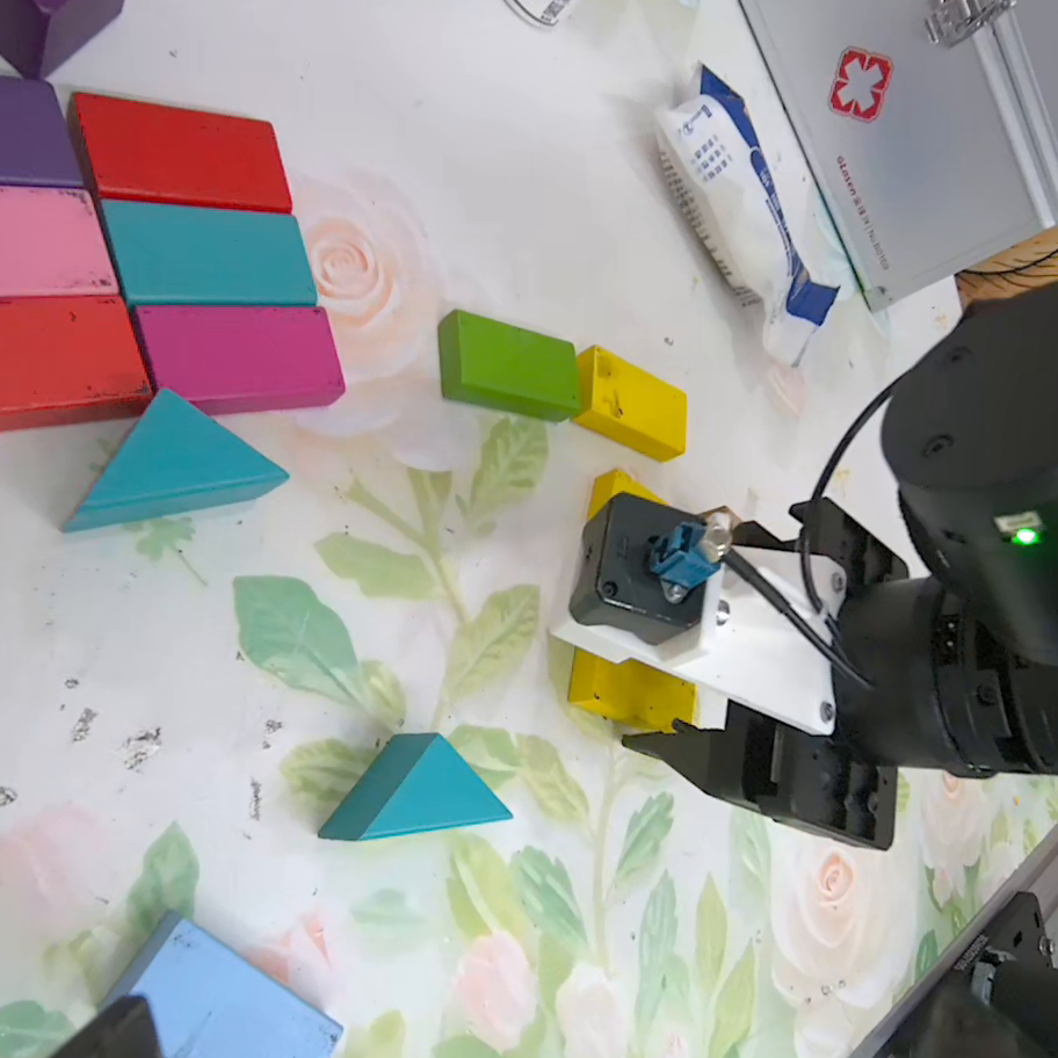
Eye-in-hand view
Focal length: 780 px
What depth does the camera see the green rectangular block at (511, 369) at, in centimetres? about 31 centimetres
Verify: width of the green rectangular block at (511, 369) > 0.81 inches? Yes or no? yes
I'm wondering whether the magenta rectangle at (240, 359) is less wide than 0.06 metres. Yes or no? yes
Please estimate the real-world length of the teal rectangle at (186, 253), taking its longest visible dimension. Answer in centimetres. about 6 centimetres
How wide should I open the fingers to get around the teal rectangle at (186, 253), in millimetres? about 29 millimetres
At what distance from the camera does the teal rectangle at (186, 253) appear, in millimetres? about 239 millimetres
